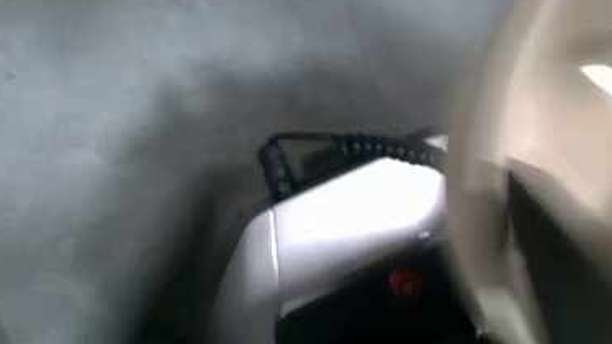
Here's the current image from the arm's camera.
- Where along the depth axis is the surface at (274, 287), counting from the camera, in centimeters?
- Roughly 48.8 cm from the viewpoint.
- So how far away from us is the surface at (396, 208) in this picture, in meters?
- Maybe 0.500 m.
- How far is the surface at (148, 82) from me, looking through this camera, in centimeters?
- I'd say 66.9 cm.
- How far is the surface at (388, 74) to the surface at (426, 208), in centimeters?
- They're about 27.1 cm apart.
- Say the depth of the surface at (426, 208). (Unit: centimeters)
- 50.2 cm from the camera.
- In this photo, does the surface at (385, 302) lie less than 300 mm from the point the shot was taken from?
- no
